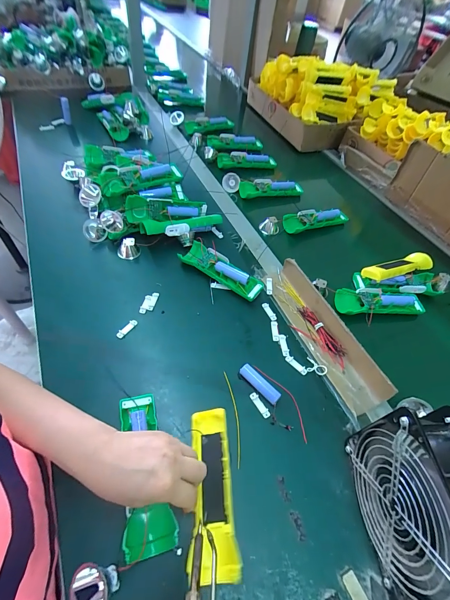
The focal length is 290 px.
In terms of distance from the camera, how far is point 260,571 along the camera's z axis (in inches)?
12.01

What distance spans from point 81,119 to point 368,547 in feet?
4.223

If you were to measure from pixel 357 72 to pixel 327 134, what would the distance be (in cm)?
35.6

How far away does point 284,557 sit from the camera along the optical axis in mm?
315

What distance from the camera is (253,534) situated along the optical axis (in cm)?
32.4

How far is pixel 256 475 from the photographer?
0.362 metres

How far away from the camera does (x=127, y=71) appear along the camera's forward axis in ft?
3.471

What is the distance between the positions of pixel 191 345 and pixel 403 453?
0.302 meters

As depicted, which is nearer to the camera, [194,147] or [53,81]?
[194,147]

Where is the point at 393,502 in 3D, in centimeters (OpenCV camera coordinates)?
(16.5, 19.9, 28.9)

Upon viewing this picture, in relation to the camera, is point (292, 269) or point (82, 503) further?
point (292, 269)

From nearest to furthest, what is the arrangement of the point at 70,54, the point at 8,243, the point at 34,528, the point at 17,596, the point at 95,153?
the point at 17,596
the point at 34,528
the point at 95,153
the point at 70,54
the point at 8,243

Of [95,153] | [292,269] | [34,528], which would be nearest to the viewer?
[34,528]

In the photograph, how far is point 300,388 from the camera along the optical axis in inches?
17.09

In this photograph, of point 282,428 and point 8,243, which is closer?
point 282,428

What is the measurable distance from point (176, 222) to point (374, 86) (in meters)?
0.983

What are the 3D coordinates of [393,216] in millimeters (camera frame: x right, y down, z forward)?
(472, -233, 824)

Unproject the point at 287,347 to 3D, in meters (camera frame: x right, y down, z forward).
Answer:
(0.100, 0.077, 0.471)

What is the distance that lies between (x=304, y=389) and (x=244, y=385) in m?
0.090

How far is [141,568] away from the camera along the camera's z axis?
0.296 metres

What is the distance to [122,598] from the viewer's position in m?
0.282

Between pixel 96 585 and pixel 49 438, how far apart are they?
5.73 inches

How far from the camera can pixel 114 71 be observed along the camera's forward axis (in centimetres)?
107.1
